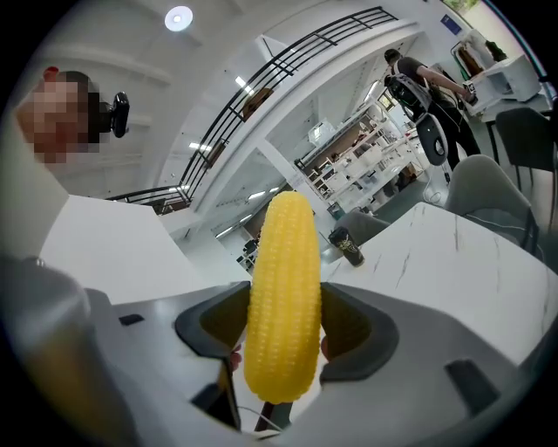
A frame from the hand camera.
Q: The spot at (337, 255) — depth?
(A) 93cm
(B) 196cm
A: B
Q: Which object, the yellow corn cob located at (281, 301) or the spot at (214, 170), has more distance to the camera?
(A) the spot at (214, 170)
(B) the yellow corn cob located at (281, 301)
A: A
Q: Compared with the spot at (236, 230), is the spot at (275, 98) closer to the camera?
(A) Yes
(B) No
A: A
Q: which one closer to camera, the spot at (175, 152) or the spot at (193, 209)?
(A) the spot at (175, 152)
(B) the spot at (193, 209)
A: B
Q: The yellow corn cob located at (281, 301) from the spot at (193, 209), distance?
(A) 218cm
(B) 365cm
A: B
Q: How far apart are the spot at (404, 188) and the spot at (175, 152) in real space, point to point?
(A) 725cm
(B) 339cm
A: A
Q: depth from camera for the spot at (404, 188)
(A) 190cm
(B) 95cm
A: A
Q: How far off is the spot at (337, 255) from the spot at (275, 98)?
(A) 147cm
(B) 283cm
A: B
